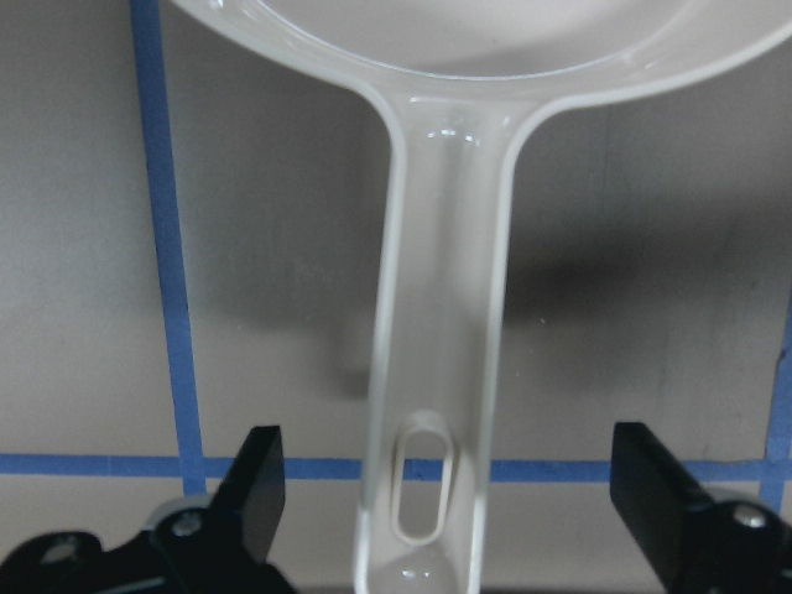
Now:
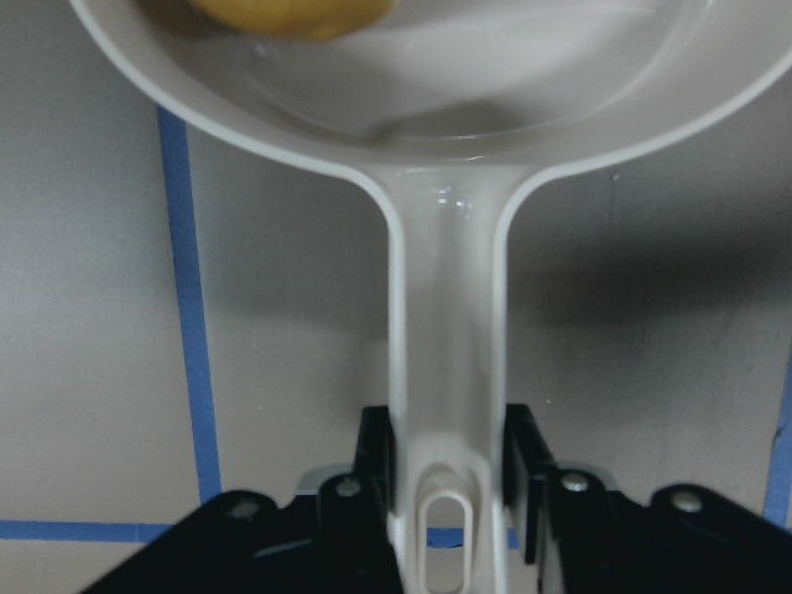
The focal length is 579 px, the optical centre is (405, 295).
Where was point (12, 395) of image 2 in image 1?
out of view
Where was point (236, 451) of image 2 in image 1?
[215, 375]
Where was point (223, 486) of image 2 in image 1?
[200, 414]
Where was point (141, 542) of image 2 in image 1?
[113, 476]
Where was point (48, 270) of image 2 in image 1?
[13, 176]
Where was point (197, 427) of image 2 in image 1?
[172, 349]
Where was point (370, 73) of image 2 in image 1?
out of view
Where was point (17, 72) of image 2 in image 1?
out of view
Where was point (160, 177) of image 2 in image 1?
[132, 73]
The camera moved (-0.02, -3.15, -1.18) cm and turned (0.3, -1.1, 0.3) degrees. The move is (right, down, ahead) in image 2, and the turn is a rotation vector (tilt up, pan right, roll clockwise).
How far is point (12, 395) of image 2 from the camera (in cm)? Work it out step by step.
Same point in image 1: out of view, so can't triangulate
Depth by eye ≈ 23.6 cm
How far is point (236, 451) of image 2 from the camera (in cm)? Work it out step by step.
Same point in image 1: (215, 375)
Lens distortion: small
With the camera's turn undone = (215, 375) rotated by (-0.3, 1.1, -0.3) degrees = (228, 379)
Parallax in y = 379 - 451 = -72 px
Pixels from centre = 379 - 295 = 84 px
Depth = (focal length × move down - pixels from centre × move ahead) / parallax = (579 × (-3.15) - 84 × (-1.18)) / (-72) = (-1823.85 - (-99.12)) / (-72) = -1724.73 / (-72) = 24.0 cm
